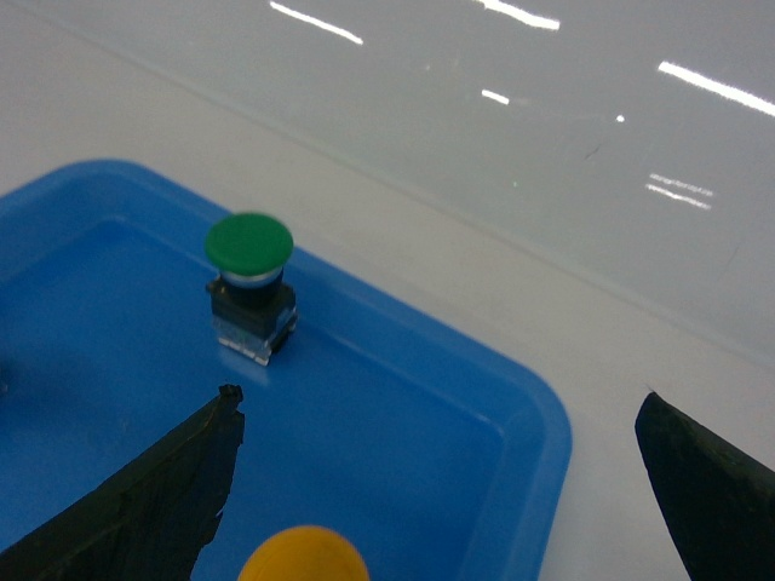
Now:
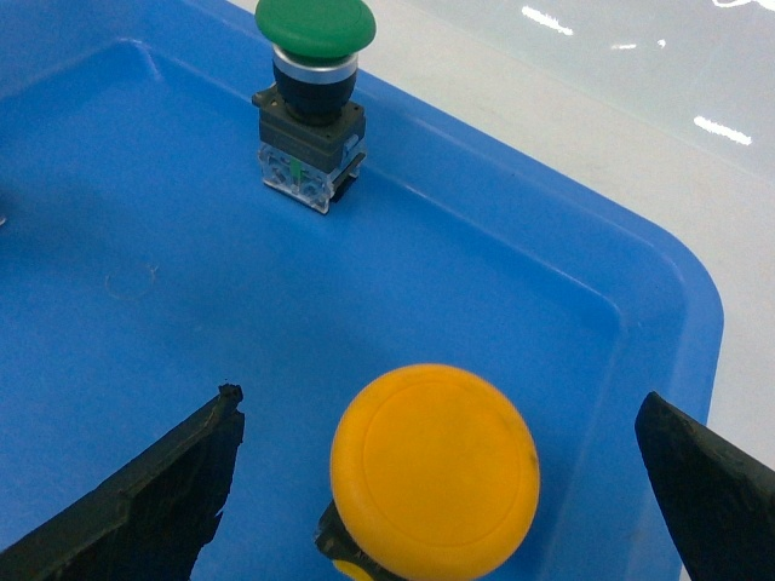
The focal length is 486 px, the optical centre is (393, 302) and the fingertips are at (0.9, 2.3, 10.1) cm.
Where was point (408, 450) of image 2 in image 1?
out of view
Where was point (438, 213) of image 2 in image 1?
[358, 356]
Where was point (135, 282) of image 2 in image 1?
[109, 435]
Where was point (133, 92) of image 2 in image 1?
[115, 262]
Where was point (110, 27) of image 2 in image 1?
[100, 211]
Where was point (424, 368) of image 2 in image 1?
[300, 531]
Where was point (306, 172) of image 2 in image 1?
[249, 337]
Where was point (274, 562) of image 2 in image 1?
out of view
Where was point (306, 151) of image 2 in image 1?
[247, 325]
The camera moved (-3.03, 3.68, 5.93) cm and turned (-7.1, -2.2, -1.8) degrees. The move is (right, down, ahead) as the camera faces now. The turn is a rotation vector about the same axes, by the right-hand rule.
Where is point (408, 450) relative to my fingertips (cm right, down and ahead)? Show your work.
In image 1: out of view, so can't triangulate
Estimated depth ≈ 8.5 cm
Right of the camera = (x − centre x) × depth ÷ focal length = (408 − 393) × 8.5 ÷ 486 = 0.3 cm
Down from the camera = (y − centre y) × depth ÷ focal length = (450 − 302) × 8.5 ÷ 486 = 2.6 cm
Offset = (right, down, depth) − fingertips = (0.3, 2.6, 8.5) − (0.9, 2.3, 10.1) = (-0.6, 0.3, -1.6) cm
Would closing now pinch that exact spot? yes
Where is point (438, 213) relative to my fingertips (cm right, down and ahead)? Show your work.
In image 1: (358, 356)
Lens distortion: small
Corrected for the turn = (358, 356) rotated by (7.1, 2.2, 1.8) degrees = (376, 295)
Parallax in y = 295 − 213 = 82 px
Pixels from centre = 295 − 302 = -7 px
Depth = (focal length × move down − pixels from centre × move ahead) ÷ parallax = (486 × 3.68 − (-7) × 5.93) ÷ 82 = (1788.48 − (-41.51)) ÷ 82 = 1829.99 ÷ 82 = 22.3 cm
Right of the camera = (x − centre x) × depth ÷ focal length = (438 − 393) × 22.3 ÷ 486 = 2.1 cm
Down from the camera = (y − centre y) × depth ÷ focal length = (213 − 302) × 22.3 ÷ 486 = -4.1 cm
Offset = (right, down, depth) − fingertips = (2.1, -4.1, 22.3) − (0.9, 2.3, 10.1) = (1.2, -6.4, 12.2) cm
Would closing now pinch that exact spot? no
